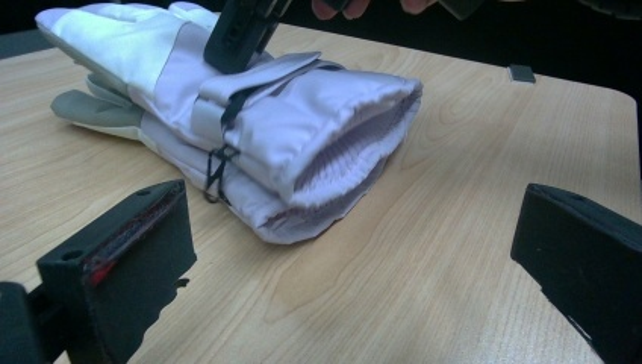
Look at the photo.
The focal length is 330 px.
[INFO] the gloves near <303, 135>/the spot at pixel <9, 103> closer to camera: The gloves near <303, 135>
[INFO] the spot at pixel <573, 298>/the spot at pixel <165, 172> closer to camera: The spot at pixel <573, 298>
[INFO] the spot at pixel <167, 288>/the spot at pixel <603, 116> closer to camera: The spot at pixel <167, 288>
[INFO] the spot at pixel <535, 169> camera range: 21.7 centimeters
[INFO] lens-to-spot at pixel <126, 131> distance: 22.0 centimeters
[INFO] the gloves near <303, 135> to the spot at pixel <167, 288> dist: 9.0 centimeters
